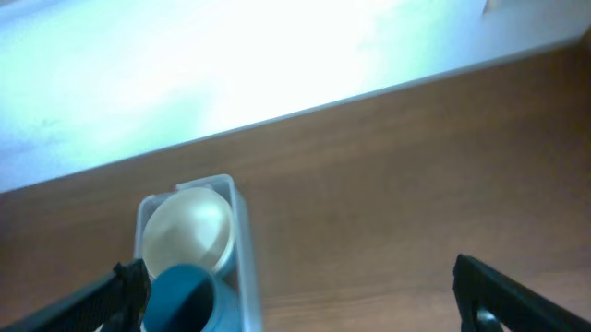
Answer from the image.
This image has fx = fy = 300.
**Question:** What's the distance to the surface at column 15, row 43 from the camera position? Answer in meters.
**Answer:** It's about 0.468 m away.

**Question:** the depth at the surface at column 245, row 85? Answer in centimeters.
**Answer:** Depth: 60.7 cm.

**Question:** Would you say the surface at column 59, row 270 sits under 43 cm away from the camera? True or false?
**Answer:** False.

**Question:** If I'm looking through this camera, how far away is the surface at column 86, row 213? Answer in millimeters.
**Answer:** The depth is 706 mm.

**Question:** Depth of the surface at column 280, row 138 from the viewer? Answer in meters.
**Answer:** Approximately 0.676 m.

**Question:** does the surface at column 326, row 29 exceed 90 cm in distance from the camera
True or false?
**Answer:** False.

